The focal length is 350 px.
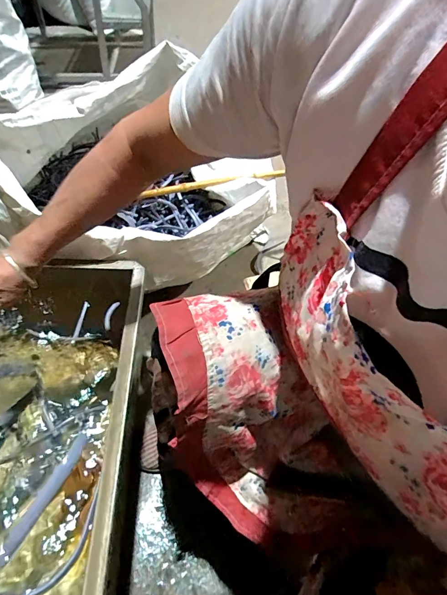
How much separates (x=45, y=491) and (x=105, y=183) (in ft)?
1.354

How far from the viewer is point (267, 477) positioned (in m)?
0.412

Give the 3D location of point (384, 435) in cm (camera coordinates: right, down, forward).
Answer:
(8.8, 7.7, 22.0)

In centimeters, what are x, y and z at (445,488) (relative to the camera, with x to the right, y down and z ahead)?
(11.0, 9.7, 20.5)

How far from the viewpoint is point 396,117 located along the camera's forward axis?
17.8cm

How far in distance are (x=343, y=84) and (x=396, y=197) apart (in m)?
0.063

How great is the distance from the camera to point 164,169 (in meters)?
0.368

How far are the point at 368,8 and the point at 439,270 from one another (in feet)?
0.415

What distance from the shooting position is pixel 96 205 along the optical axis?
1.239 feet

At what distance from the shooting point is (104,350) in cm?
59.3

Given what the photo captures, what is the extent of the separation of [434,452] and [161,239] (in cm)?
47.8

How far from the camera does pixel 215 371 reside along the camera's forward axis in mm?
297

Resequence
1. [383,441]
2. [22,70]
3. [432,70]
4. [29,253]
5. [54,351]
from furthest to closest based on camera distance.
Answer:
[22,70] > [54,351] > [29,253] > [383,441] > [432,70]

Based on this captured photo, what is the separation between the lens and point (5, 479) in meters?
0.457

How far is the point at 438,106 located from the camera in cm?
16.2

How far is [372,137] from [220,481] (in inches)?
15.28

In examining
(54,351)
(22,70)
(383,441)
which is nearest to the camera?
(383,441)

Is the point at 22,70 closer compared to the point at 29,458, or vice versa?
the point at 29,458

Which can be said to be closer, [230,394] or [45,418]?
[230,394]

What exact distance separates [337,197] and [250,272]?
2.730ft

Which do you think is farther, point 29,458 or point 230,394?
point 29,458

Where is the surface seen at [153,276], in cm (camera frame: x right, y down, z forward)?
(-14.0, -4.4, 67.7)

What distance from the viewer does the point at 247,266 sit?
104.6cm
